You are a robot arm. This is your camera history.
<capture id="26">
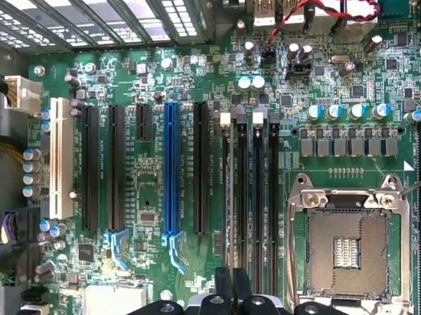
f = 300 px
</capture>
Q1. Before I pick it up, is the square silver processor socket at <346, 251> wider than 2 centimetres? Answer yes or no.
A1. Yes.

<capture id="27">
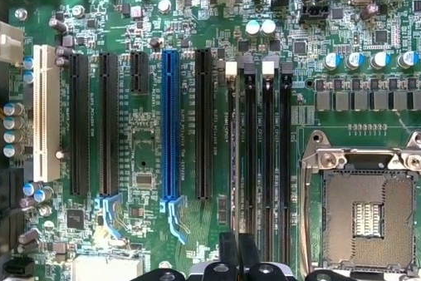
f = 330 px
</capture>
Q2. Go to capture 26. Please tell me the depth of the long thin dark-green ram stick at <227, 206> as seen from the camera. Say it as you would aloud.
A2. Twenty centimetres.

